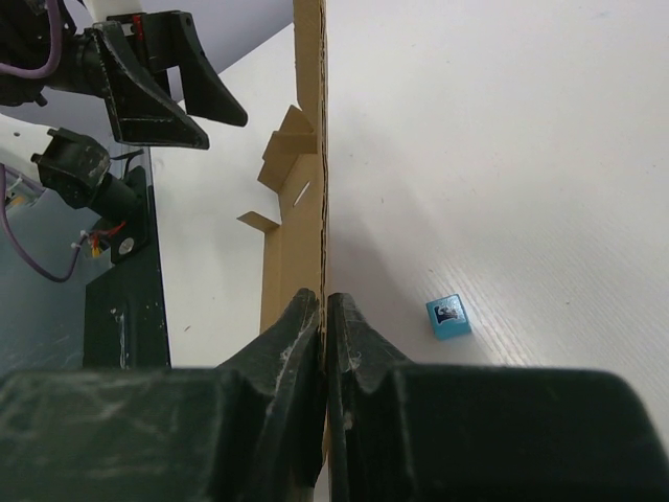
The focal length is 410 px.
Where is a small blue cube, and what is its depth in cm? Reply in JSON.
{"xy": [446, 313], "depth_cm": 34.0}
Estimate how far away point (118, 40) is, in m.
0.331
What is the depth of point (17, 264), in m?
0.750
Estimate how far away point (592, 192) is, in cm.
35.7
